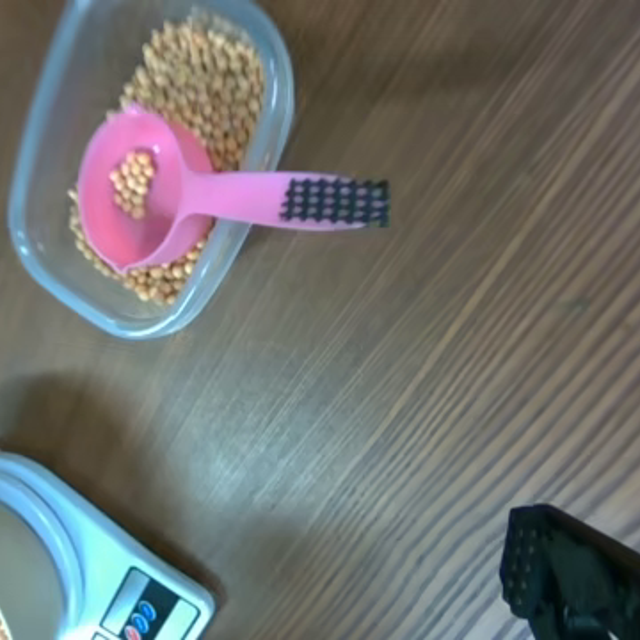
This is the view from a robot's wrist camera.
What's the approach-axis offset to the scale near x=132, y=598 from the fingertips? 20.3 centimeters
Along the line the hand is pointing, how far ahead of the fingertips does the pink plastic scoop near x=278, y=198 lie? 15.2 centimeters
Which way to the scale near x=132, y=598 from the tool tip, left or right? Left
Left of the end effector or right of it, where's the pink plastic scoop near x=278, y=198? Right
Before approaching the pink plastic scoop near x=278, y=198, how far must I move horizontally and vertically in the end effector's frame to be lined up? 1.3 centimeters right / 2.1 centimeters up
